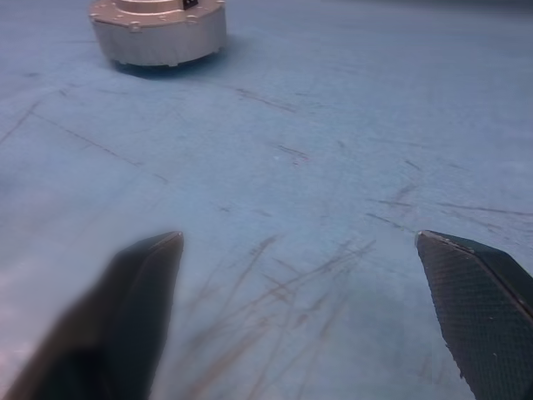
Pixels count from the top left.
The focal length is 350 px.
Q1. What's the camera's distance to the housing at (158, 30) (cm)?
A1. Looks like 21.9 centimetres.

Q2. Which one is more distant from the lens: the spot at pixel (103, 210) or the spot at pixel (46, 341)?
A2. It would be the spot at pixel (103, 210).

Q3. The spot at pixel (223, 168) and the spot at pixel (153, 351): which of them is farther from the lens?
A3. Probably the spot at pixel (223, 168).

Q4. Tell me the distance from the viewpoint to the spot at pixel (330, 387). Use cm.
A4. The depth is 9.9 centimetres.

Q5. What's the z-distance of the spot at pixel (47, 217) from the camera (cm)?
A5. About 14.4 centimetres.

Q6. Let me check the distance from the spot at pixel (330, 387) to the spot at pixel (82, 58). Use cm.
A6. About 28.4 centimetres, straight-line.

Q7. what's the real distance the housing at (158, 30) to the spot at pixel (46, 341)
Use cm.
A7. ~21.2 centimetres

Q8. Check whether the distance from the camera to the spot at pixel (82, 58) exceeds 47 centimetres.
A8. no

